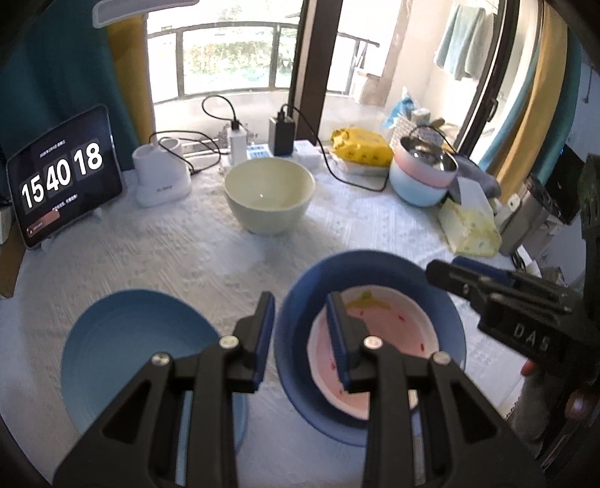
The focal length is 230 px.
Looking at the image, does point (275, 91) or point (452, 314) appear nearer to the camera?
point (452, 314)

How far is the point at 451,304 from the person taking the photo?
17.7 centimetres

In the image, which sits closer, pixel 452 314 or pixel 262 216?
pixel 452 314

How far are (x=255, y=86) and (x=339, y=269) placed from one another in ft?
6.404

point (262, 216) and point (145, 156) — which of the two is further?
point (145, 156)

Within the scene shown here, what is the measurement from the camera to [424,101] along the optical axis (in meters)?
1.907

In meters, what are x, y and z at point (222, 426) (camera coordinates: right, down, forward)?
(-0.019, 0.047, 0.042)

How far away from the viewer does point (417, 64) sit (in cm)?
154.6

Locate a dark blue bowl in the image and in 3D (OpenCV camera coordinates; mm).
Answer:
[375, 270], at (73, 27, 208)

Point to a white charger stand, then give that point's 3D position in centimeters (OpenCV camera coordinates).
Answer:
[161, 180], at (-22.9, -10.4, 32.7)

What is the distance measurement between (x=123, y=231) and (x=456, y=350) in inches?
17.21

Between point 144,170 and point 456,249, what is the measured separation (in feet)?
1.751

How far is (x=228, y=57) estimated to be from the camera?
4.249 ft

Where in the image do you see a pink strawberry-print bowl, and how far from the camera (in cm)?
[394,330], 19.7 cm

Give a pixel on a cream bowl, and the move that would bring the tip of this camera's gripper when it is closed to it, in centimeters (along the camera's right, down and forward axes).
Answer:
[268, 195], offset (-4.4, -10.6, 21.3)

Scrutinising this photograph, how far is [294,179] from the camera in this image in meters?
0.324

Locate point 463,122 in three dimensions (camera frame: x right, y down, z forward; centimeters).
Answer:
(77.2, -55.9, 75.3)

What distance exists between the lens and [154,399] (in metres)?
0.045

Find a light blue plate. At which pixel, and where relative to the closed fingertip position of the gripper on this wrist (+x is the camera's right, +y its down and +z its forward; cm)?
[143, 345], offset (-15.7, 7.0, 4.6)

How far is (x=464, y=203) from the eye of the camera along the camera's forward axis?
30.6cm

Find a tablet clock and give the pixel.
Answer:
(64, 176)

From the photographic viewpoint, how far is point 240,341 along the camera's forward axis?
7.8cm

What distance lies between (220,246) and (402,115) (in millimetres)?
470
